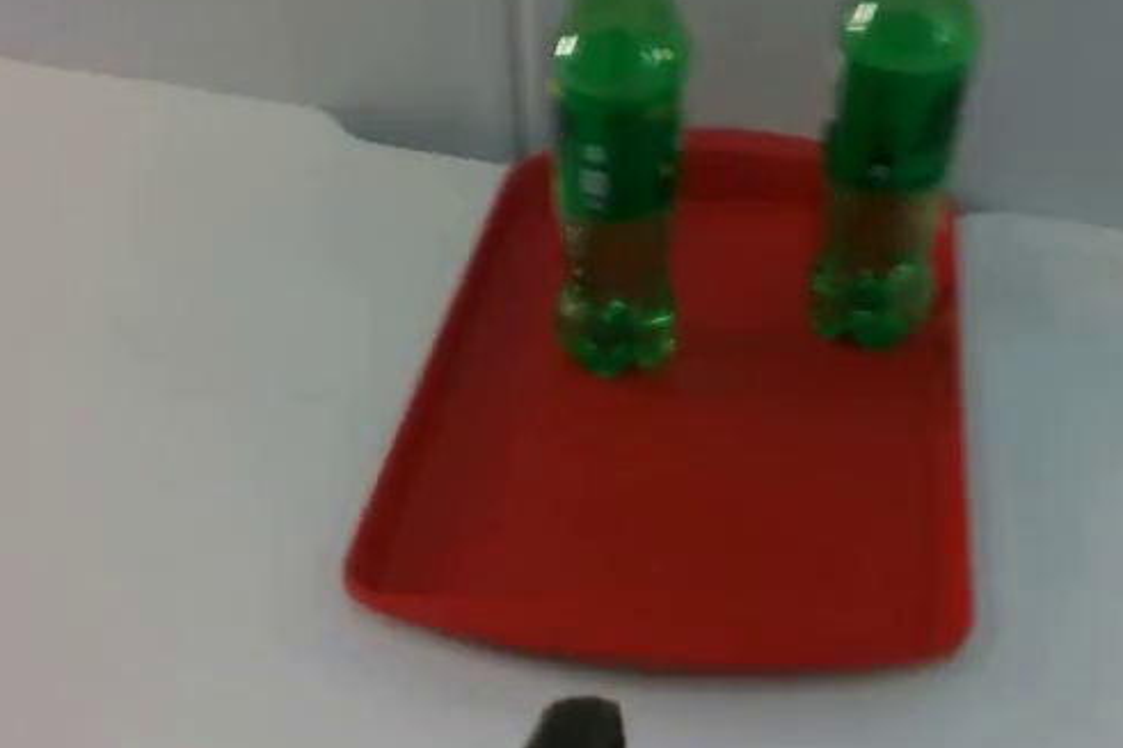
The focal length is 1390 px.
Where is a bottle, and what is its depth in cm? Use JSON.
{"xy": [909, 26], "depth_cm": 58.6}
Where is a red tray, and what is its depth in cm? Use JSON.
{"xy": [742, 508], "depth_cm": 60.8}
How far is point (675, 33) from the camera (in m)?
0.580
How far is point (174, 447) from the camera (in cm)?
63.8
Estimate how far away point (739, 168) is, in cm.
79.1
